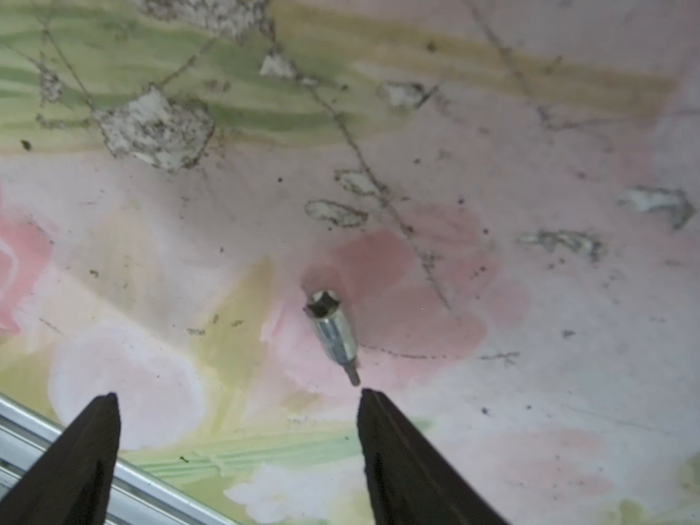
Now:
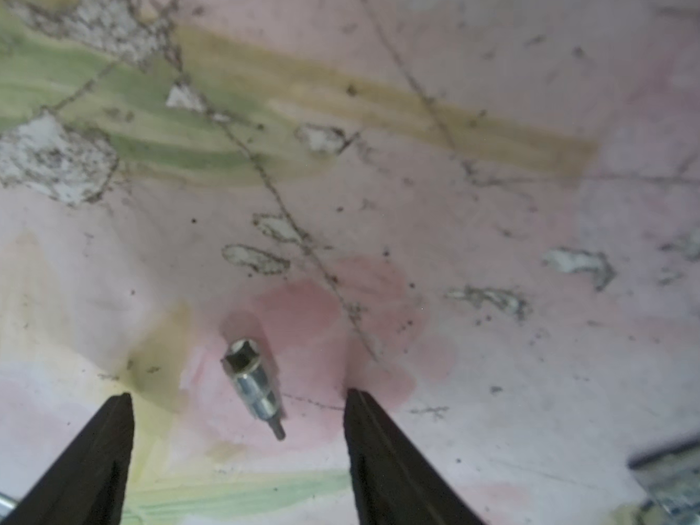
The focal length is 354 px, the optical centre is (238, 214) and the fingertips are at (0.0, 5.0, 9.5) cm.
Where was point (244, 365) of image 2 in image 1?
[323, 313]
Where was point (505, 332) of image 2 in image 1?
[578, 275]
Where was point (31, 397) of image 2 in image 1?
[126, 352]
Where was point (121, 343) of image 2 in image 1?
[209, 299]
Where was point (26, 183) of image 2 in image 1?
[132, 153]
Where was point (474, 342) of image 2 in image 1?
[547, 286]
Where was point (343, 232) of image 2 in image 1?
[419, 183]
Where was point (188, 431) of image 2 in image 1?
[266, 382]
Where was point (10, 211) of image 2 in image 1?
[117, 180]
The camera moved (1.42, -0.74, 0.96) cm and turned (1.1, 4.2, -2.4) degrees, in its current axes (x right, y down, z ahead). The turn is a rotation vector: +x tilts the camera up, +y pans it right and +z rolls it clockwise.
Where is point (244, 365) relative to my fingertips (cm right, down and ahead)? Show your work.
In image 1: (323, 313)
Lens distortion: small
With the camera's turn undone = (323, 313) rotated by (-1.1, -4.2, 2.4) degrees = (292, 322)
Parallax in x = 292 - 244 = 48 px
Pixels from centre = 292 - 238 = 54 px
Depth = (focal length * move right - pixels from centre * move ahead) / parallax = (354 * 1.42 - 54 * 0.96) / 48 = (502.68 - 51.84) / 48 = 450.84 / 48 = 9.4 cm
Right of the camera: about 0.1 cm
Down from the camera: about 3.8 cm
From the fingertips = (right, down, depth) - fingertips = (0.1, 3.8, 9.4) - (0.0, 5.0, 9.5) = (0.1, -1.2, -0.1) cm
Is that point where the fingertips would close? maybe
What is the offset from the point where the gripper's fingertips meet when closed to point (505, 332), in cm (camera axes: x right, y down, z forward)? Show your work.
In image 1: (578, 275)
Lens distortion: small
With the camera's turn undone = (578, 275) rotated by (-1.1, -4.2, 2.4) degrees = (530, 291)
Parallax in y = 291 - 332 = -41 px
Pixels from centre = 291 - 214 = 77 px
Depth = (focal length * move down - pixels from centre * move ahead) / parallax = (354 * (-0.74) - 77 * 0.96) / (-41) = (-261.96 - 73.92) / (-41) = -335.88 / (-41) = 8.2 cm
Right of the camera = (x - centre x) * depth / focal length = (505 - 238) * 8.2 / 354 = 6.2 cm
Down from the camera = (y - centre y) * depth / focal length = (332 - 214) * 8.2 / 354 = 2.7 cm
From the fingertips = (right, down, depth) - fingertips = (6.2, 2.7, 8.2) - (0.0, 5.0, 9.5) = (6.2, -2.3, -1.3) cm
Is that point where the fingertips would close? no
